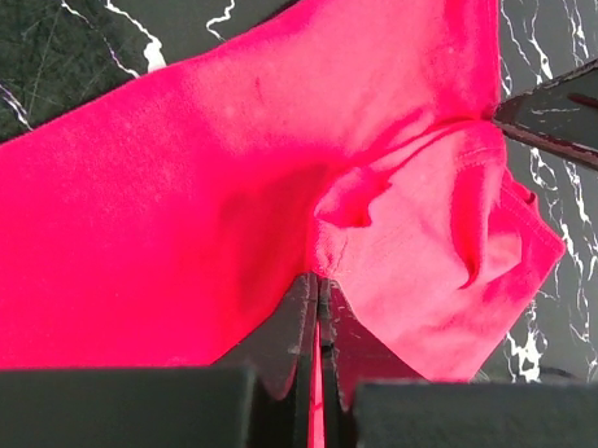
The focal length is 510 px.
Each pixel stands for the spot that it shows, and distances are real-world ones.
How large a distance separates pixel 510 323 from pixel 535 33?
0.20 m

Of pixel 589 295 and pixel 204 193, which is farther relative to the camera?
pixel 589 295

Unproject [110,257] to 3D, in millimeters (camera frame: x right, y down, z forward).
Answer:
(-56, 10, 153)

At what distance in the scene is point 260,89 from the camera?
179 millimetres

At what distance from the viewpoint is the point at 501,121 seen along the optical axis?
0.791 ft

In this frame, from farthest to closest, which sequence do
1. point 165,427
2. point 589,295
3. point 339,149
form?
1. point 589,295
2. point 339,149
3. point 165,427

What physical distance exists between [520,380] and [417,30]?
0.24m

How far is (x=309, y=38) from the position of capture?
19.1 centimetres

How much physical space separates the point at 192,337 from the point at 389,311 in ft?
0.31

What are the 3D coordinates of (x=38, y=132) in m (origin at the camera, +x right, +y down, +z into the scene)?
(-0.073, -0.026, 0.146)

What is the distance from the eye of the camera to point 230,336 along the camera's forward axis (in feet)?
0.57

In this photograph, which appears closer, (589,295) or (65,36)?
(65,36)

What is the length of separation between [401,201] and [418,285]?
0.04 m

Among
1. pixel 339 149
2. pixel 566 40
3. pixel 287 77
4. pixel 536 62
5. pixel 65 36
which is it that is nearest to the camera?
pixel 65 36

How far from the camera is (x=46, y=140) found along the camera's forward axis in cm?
14.6

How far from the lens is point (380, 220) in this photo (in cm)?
21.0

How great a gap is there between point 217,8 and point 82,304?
0.12 meters

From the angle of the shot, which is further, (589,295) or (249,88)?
(589,295)

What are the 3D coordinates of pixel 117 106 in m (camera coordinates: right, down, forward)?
(-0.054, -0.035, 0.155)

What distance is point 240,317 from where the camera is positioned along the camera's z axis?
0.579 feet

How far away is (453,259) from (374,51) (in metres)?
0.11

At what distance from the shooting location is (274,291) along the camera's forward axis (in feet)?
0.60

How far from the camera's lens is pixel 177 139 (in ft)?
0.54
